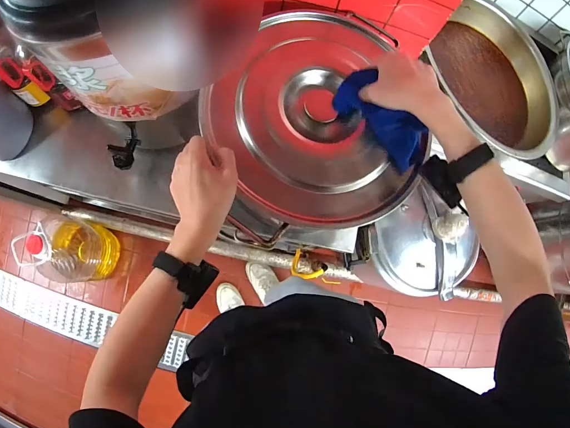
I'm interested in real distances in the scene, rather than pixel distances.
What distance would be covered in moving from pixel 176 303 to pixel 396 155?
0.371 metres

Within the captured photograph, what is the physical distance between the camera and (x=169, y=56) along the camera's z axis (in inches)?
14.71

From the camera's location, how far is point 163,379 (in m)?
0.575

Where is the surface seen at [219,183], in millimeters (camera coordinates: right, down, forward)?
(-82, -38, 423)

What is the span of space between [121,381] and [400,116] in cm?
47.0

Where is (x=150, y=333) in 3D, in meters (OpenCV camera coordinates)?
(-0.149, 0.138, 0.352)

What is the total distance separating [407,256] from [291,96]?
0.549 metres

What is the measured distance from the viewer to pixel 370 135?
50.3cm

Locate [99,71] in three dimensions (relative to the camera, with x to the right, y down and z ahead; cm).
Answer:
(-21.6, -17.1, 33.6)

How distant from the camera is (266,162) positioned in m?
0.489

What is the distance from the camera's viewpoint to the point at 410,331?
1608 mm

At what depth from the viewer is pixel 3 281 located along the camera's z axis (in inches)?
52.39

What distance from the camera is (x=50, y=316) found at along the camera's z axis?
1.357m

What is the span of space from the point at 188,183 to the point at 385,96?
0.925ft

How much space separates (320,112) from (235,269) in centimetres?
109.7

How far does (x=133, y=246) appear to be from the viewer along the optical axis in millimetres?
1517

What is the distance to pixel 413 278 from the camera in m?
0.846

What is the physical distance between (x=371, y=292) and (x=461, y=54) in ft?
3.841
